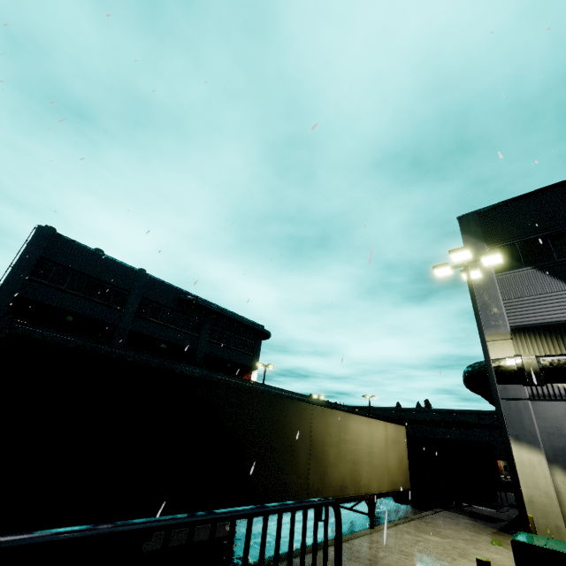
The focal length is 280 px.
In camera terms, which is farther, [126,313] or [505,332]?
[126,313]

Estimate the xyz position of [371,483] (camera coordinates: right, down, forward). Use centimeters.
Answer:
(326, 734, 1037)

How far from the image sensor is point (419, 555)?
8.12 m

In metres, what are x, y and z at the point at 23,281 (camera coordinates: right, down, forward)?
(-18.82, -0.10, 20.52)

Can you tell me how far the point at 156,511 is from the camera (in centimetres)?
503

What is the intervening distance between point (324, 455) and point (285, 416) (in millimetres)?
2183

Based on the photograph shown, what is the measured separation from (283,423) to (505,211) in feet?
52.6

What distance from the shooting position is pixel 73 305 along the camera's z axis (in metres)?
22.6

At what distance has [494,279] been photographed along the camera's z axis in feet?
46.1

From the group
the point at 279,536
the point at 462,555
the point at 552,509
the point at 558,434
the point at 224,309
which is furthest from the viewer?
the point at 224,309

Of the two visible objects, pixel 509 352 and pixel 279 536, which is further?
pixel 509 352

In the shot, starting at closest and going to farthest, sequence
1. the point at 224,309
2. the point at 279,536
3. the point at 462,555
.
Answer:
1. the point at 279,536
2. the point at 462,555
3. the point at 224,309

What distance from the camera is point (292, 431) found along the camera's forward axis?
8000 mm

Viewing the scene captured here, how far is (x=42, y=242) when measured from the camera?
21.9 metres

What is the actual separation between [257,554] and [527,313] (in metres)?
14.1

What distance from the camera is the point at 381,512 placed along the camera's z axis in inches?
552

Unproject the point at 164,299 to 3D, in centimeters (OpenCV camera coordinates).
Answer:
(-1188, 165, 2847)

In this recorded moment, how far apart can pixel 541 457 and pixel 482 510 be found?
859 centimetres

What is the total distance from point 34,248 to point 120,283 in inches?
256

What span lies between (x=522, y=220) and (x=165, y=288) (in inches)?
1117

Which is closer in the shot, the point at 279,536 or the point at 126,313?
the point at 279,536

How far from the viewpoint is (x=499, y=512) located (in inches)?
634

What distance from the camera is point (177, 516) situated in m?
0.95
